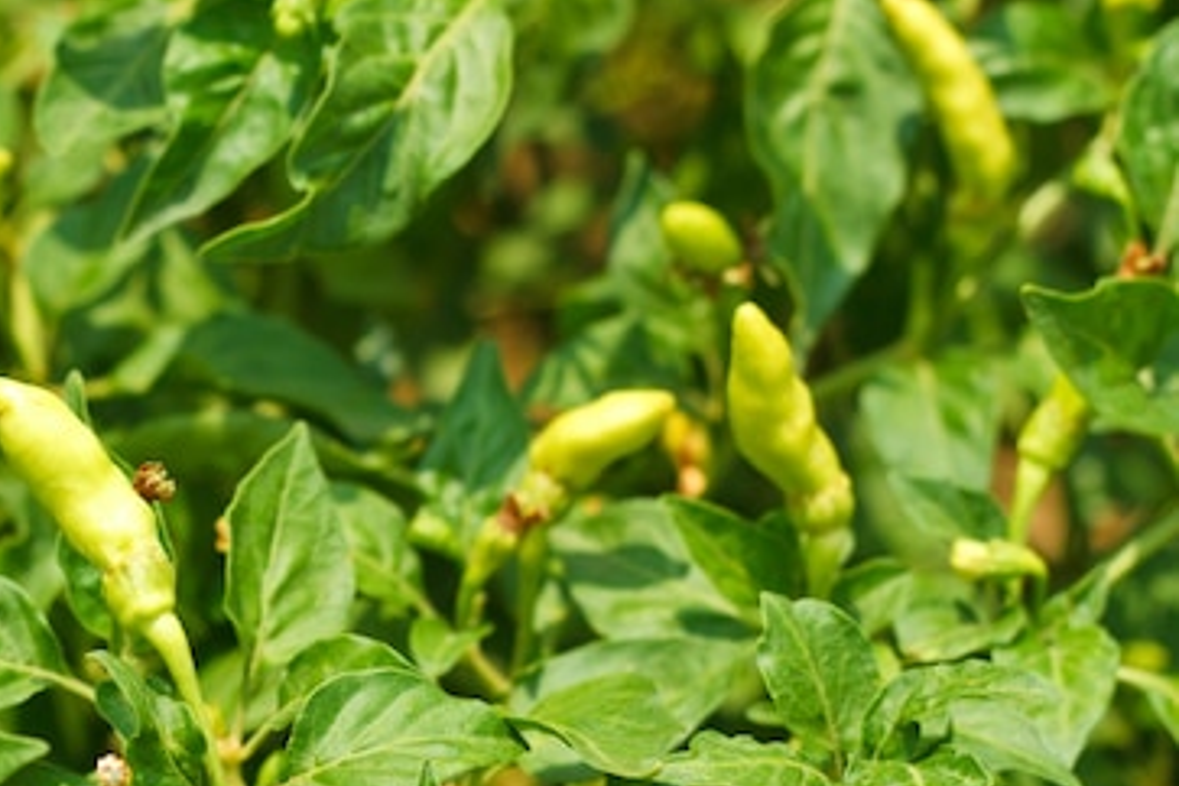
Based on the photo, the length of the green chili pepper at (86, 498) is estimated at 36 mm.
The width across the green chili pepper at (86, 498) works out to 10 mm.
